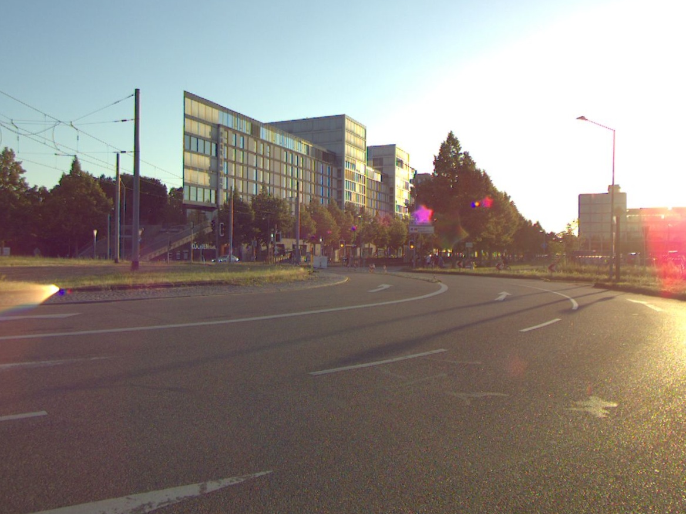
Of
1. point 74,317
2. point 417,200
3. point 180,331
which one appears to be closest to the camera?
point 180,331

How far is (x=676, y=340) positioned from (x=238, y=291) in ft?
32.9

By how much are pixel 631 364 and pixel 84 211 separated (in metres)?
70.4

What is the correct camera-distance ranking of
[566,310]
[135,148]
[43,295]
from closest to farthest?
1. [43,295]
2. [566,310]
3. [135,148]

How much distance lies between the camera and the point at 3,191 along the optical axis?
205 feet

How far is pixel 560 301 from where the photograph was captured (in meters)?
17.0

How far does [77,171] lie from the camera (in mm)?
67972

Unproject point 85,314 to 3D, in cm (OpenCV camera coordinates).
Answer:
(-490, 106, 1053)

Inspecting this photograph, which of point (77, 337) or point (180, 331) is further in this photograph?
point (180, 331)

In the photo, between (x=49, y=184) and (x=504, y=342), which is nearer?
(x=504, y=342)

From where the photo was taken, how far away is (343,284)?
67.0 feet

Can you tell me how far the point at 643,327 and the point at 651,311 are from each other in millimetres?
3588

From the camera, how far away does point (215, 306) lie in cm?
1238

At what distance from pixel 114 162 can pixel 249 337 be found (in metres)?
40.9

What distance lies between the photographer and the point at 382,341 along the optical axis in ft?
29.1

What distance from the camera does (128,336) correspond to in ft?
27.0

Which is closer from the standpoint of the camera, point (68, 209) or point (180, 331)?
point (180, 331)

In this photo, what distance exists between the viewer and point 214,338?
8.47 m

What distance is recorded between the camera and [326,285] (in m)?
19.7

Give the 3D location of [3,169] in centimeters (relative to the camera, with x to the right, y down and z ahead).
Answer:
(-4118, -1023, 6554)

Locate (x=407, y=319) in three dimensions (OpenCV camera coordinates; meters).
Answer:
(1.23, 1.16, 11.57)

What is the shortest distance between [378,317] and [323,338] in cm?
279

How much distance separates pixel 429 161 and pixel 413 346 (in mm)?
61796
